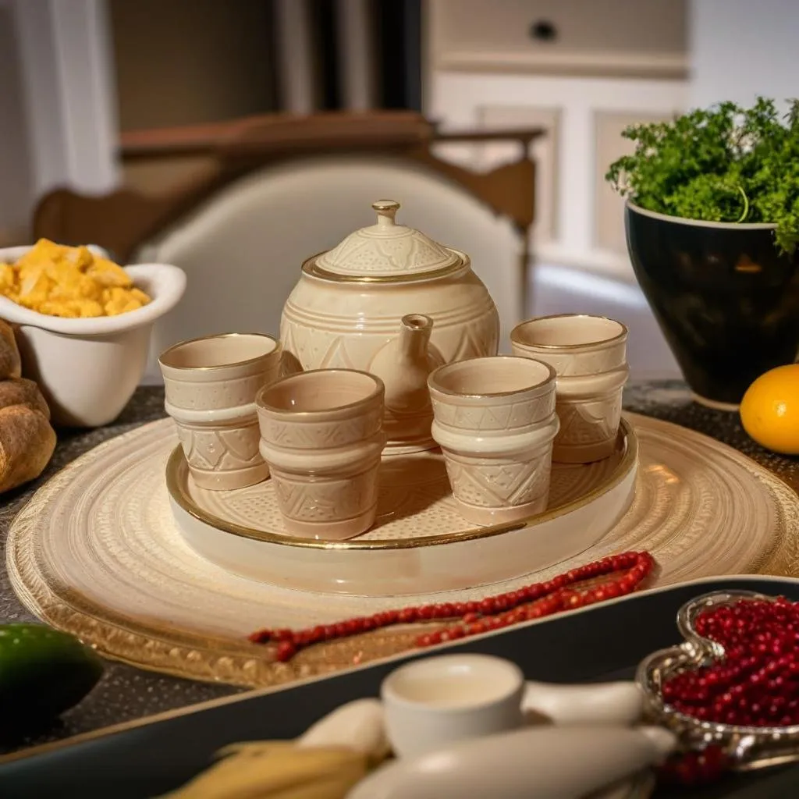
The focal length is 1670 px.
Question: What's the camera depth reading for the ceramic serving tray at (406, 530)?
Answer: roughly 37.6 inches

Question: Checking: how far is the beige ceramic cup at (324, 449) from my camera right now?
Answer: roughly 35.8 inches

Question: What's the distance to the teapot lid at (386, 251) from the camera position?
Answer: roughly 40.6 inches

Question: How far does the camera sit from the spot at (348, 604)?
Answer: roughly 36.1 inches

